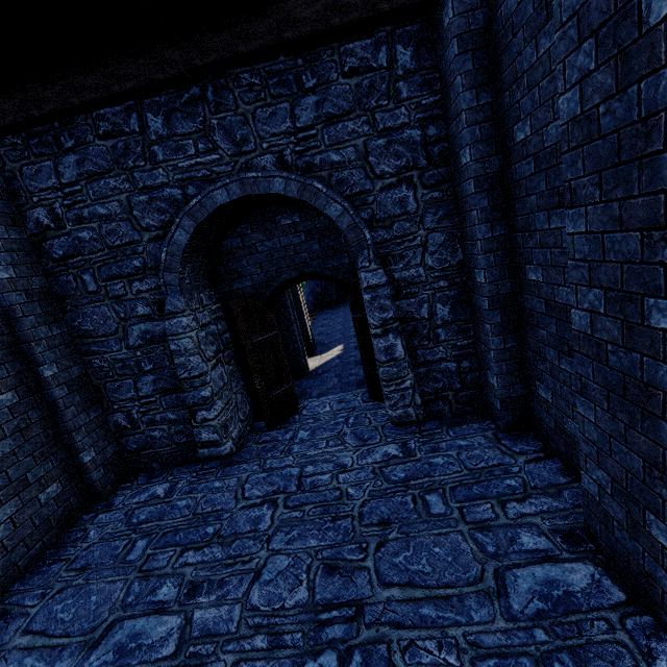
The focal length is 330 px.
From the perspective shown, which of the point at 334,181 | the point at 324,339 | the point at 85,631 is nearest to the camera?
the point at 85,631

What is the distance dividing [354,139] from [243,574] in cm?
556

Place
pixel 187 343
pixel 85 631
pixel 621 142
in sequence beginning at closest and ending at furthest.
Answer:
pixel 621 142, pixel 85 631, pixel 187 343

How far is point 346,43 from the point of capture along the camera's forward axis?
438 centimetres

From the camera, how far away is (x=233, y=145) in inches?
186

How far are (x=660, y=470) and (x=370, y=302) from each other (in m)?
3.50

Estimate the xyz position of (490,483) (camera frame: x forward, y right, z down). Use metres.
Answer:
(4.05, 1.91, 1.82)

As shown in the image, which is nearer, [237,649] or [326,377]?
[237,649]

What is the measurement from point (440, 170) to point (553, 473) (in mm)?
4188

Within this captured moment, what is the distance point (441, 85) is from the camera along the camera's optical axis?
14.4 ft

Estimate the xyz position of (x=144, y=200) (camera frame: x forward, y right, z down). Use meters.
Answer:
(4.97, -2.82, -1.98)

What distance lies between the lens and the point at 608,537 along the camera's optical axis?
280 cm

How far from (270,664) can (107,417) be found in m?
4.86

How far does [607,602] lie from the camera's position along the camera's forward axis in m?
2.61

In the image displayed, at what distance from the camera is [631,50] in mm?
1719

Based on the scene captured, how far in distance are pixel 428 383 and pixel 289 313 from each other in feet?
14.9

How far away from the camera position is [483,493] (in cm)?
392

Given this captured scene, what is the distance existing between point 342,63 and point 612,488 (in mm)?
5540

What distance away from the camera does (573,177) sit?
2322 mm

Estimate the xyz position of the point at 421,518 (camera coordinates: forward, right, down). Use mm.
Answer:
(3779, 998, 2096)

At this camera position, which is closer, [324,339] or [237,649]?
[237,649]

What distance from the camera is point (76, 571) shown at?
13.7ft
